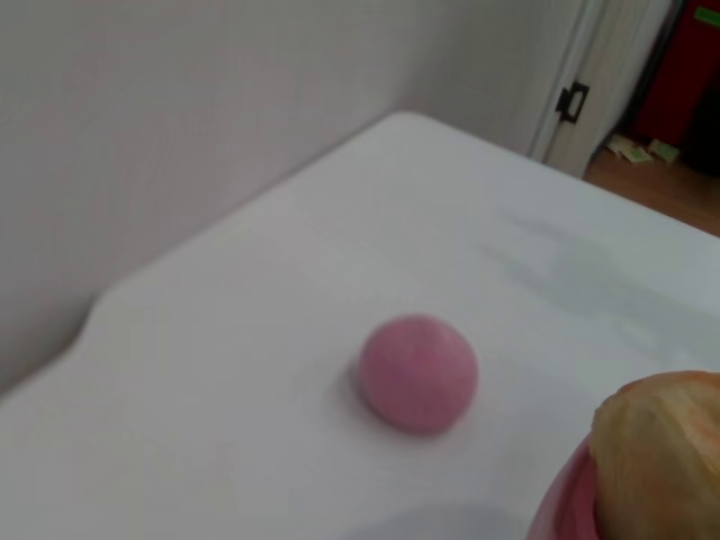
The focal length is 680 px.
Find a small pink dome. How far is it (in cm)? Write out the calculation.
Position in the image: (419, 371)
Endpoints: (366, 340), (467, 407)
Apparent size = sqrt((467 - 366)^2 + (407 - 340)^2) = 121 px
Physical size: about 6.5 cm
Distance from the camera = focal length * physical size / apparent size = 680 * 6.5 / 121 = 36.5 cm
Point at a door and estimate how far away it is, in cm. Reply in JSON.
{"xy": [613, 66], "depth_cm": 202.3}
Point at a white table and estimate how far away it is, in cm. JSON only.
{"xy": [225, 371], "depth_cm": 38.8}
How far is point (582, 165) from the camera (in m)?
2.21
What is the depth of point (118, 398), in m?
0.36
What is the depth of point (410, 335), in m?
0.37
